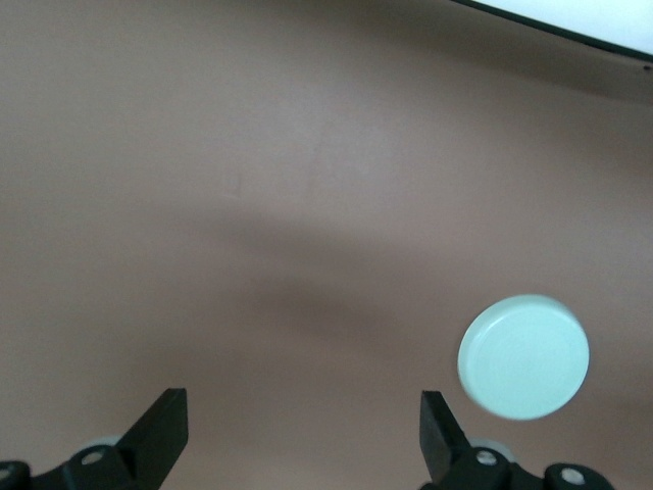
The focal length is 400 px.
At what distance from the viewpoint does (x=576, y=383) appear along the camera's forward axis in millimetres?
551

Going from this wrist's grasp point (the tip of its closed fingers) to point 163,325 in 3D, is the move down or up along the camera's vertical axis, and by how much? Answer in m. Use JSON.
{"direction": "down", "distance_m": 0.039}

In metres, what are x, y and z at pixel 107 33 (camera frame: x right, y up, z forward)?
(-0.265, 0.258, 0.468)

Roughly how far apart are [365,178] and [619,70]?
0.343 meters

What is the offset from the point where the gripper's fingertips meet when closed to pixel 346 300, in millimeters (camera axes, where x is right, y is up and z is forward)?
(33, -6, 366)

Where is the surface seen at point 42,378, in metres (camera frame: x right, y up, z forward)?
(-0.394, -0.176, 0.537)

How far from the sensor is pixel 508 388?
0.549m

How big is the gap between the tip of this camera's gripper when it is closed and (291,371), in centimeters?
39.6

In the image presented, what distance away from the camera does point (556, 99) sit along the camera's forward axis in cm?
49.4

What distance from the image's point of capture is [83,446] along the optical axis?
1.817 feet

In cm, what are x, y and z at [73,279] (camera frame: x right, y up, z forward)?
(-33.6, -3.9, 51.6)

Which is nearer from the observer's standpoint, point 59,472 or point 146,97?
point 59,472

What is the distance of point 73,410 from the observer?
0.546 m

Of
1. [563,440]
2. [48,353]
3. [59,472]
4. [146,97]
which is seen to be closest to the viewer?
[59,472]

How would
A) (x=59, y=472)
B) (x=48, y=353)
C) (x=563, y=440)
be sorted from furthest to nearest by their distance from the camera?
(x=563, y=440)
(x=48, y=353)
(x=59, y=472)

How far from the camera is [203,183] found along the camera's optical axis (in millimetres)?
500

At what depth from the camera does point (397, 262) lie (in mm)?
523

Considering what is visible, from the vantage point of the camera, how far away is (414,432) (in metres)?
0.565

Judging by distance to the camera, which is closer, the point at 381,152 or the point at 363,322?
the point at 381,152

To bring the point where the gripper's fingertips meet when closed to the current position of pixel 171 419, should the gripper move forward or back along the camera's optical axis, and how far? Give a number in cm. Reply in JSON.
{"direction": "back", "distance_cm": 2.8}

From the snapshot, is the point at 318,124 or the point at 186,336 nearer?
the point at 318,124

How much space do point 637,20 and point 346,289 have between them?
1.600 ft

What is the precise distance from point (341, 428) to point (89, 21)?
0.612 m

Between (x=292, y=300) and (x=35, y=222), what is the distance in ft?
1.131

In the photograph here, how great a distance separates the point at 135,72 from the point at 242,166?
0.554ft

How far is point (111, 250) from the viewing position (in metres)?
0.511

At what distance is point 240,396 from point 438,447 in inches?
18.72
